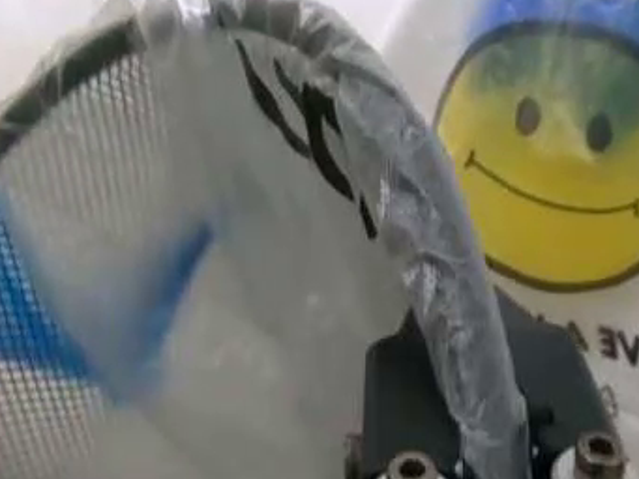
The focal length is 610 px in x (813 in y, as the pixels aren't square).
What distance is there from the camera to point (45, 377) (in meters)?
0.22

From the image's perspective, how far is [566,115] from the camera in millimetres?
326

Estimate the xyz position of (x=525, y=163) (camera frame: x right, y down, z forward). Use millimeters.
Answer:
(118, -32, 341)

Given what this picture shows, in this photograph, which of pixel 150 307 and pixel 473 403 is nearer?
pixel 473 403

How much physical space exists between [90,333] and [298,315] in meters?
0.08

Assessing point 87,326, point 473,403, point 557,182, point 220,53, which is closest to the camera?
point 473,403

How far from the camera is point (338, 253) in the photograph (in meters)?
0.16

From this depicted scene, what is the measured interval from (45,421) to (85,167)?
70 mm

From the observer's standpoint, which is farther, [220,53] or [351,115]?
[220,53]

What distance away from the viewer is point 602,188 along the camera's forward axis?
32.7 centimetres

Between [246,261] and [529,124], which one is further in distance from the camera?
[529,124]

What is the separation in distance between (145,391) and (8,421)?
46 mm

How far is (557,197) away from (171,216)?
0.756 feet

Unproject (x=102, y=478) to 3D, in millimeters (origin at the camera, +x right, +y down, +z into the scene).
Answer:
(-76, 63, 218)

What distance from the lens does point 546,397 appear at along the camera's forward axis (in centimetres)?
9.7

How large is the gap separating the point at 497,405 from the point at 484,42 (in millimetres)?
284

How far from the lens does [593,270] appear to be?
34.4cm

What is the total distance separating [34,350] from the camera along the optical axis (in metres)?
0.21

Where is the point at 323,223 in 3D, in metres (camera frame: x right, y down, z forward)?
(0.001, -0.003, 0.161)

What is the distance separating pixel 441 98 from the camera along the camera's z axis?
370 mm

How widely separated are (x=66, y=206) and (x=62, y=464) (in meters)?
0.07

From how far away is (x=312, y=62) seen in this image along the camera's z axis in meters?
0.13

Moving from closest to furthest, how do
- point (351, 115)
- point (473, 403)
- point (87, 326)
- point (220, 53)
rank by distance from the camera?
1. point (473, 403)
2. point (351, 115)
3. point (220, 53)
4. point (87, 326)
